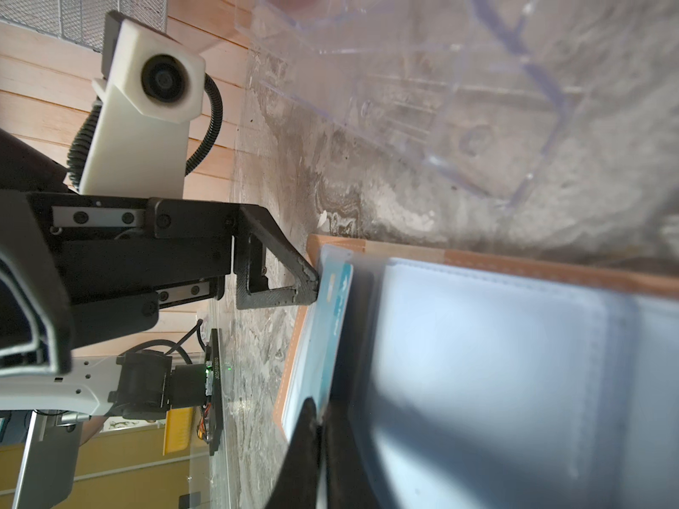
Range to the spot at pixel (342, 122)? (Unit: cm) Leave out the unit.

15.0

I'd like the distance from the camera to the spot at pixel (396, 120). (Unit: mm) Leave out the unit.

110

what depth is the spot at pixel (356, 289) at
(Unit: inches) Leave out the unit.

4.6

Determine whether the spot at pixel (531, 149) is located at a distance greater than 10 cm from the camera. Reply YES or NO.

NO

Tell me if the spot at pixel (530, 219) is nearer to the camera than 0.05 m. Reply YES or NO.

NO

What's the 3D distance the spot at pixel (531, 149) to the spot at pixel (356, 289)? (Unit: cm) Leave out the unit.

7.2

